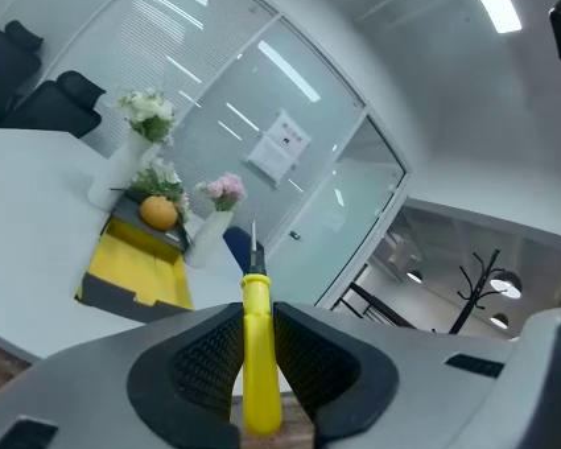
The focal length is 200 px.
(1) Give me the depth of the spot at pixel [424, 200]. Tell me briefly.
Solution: The spot at pixel [424, 200] sits about 191 centimeters away.
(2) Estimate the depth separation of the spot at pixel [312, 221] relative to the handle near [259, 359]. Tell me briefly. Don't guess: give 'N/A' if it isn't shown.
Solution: 202 centimeters farther.
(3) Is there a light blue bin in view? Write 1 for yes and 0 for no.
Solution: 0
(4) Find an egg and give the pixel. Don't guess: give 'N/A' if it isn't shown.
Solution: N/A
